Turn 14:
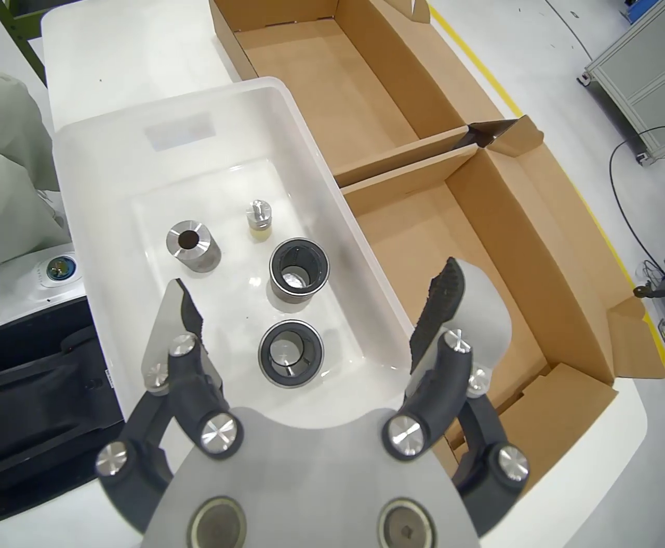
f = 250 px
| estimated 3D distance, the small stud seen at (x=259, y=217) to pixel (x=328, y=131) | 184 millimeters. |
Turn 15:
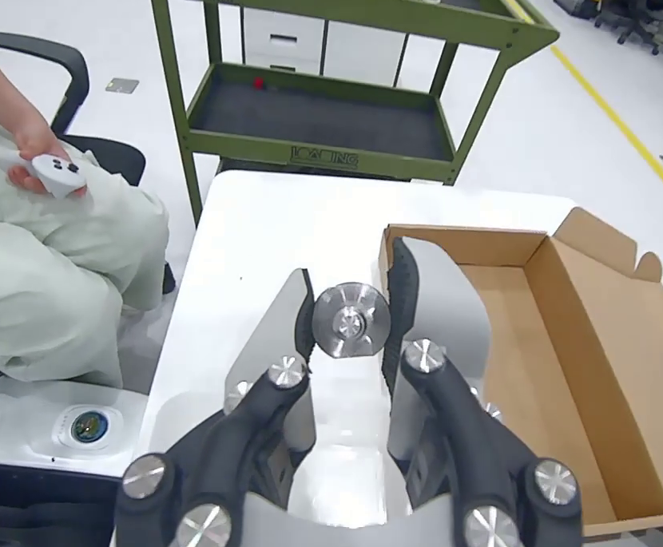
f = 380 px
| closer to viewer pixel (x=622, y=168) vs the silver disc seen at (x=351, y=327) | The silver disc seen at (x=351, y=327). |
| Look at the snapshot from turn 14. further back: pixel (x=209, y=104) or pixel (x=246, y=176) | Pixel (x=246, y=176). |
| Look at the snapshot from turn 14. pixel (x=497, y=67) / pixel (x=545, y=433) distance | 2239 millimeters. |
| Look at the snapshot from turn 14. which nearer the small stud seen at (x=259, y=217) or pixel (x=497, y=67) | The small stud seen at (x=259, y=217). |
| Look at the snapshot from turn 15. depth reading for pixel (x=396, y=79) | 1792 millimeters. |
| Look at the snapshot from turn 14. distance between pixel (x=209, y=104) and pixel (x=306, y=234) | 158 millimeters. |
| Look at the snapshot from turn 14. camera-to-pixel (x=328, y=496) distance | 48 millimeters. |
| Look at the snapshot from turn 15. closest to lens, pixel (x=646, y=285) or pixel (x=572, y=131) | Pixel (x=646, y=285). |
